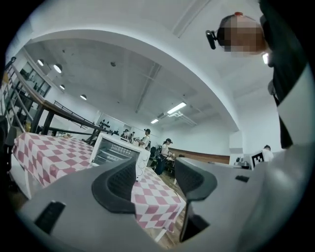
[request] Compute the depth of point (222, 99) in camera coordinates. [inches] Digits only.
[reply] 45.9
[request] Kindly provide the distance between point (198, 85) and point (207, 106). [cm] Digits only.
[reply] 242.2
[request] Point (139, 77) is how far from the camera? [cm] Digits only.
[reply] 299.0
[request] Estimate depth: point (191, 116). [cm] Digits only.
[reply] 386.0
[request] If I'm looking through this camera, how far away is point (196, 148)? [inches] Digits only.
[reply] 123.4
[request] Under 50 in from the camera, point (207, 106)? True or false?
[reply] False.
